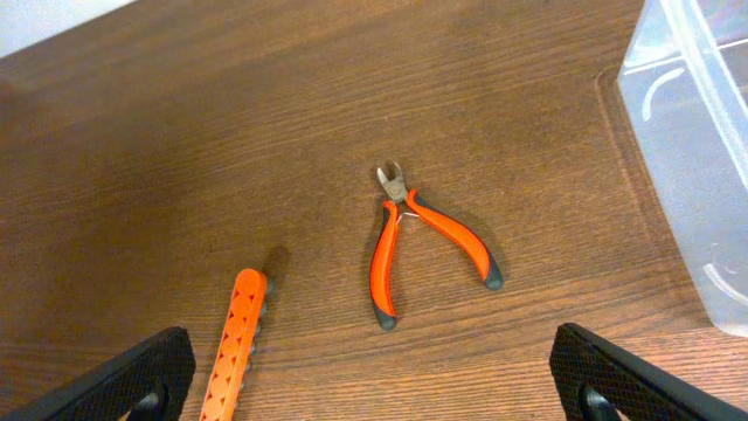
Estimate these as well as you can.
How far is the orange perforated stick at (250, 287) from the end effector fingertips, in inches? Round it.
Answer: 7 in
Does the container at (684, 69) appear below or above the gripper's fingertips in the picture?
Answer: above
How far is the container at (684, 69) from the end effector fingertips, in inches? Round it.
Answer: 7 in
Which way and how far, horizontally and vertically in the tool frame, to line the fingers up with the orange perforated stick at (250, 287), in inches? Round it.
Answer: 3 in to the left, then 3 in down
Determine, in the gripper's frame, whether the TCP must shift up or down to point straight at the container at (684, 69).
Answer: up
